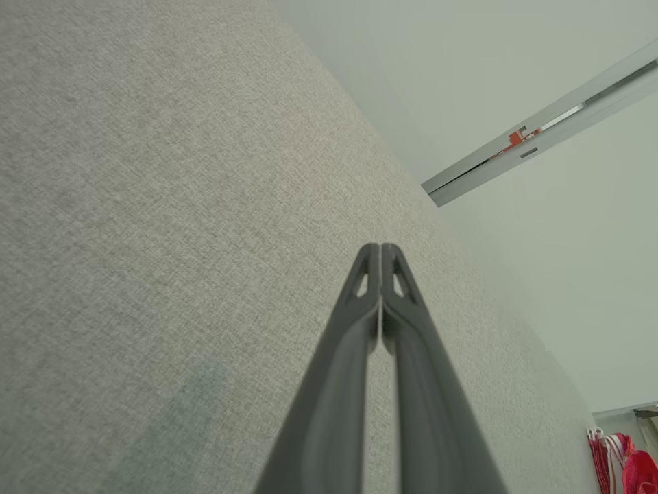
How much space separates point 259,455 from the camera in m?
0.157

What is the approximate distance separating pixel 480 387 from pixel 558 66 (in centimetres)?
57.3

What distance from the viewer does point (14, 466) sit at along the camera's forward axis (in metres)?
0.111

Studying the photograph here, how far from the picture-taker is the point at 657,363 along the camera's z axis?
84.3cm

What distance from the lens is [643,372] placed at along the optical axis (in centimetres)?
87.7

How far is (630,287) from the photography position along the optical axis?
732 mm

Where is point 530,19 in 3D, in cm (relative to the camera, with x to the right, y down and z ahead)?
(33.7, -38.5, 50.4)

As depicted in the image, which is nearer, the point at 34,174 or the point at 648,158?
the point at 34,174

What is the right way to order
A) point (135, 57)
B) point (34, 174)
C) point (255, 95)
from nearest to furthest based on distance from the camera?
point (34, 174) < point (135, 57) < point (255, 95)

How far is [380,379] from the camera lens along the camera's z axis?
217 millimetres

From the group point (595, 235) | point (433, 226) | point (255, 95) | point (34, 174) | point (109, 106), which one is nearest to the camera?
point (34, 174)

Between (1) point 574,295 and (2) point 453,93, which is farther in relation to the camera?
(1) point 574,295

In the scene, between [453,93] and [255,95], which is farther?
[453,93]

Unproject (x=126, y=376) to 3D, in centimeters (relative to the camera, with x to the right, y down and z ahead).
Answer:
(-7.7, 5.0, 13.7)

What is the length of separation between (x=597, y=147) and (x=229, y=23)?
2.234 ft

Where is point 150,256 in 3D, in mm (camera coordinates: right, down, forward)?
(-79, 4, 158)

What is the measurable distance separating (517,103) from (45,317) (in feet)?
2.340

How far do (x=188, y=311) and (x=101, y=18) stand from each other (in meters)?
0.174

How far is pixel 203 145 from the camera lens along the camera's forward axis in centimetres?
20.2

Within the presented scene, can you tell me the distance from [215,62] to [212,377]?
21.0 centimetres

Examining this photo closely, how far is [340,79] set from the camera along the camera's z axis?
66.5 cm

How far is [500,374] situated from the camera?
33.8 cm

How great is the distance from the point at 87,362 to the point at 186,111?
143 mm
